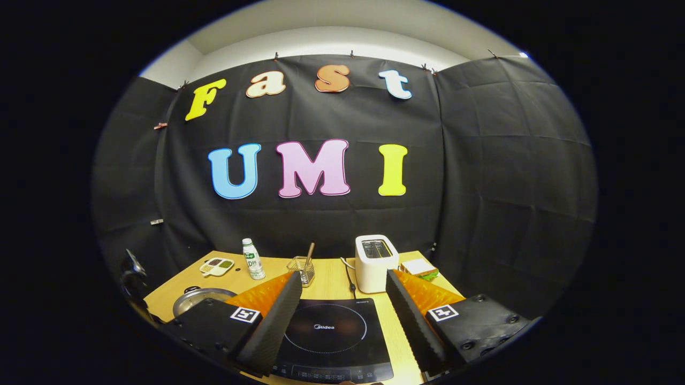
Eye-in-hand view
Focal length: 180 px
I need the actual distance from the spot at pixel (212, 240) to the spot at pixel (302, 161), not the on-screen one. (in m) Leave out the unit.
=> 0.79
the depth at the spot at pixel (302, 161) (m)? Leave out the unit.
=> 0.87
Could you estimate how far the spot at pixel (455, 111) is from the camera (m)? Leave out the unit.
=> 0.87
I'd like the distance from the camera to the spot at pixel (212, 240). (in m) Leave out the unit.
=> 0.79
